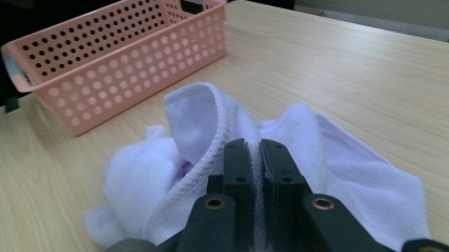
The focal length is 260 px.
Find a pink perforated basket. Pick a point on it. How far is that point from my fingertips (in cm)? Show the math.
Where the fingertips would meet: pixel (250, 160), depth ≈ 11.2 cm
Pink perforated basket: pixel (101, 61), depth ≈ 31.5 cm
Ahead = object depth − fingertip depth = 31.5 − 11.2 = 20.3 cm
Right of the fingertips ≈ -16.3 cm
Down from the fingertips ≈ -10.7 cm
Total distance = √(ahead² + right² + down²) = √(20.3² + (-16.3)² + (-10.7)²) = 28.1 cm
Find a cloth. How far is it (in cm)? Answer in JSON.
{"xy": [369, 177], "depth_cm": 21.8}
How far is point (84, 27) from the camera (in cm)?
45.8
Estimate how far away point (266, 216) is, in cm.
8.8
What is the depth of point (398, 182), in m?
0.208
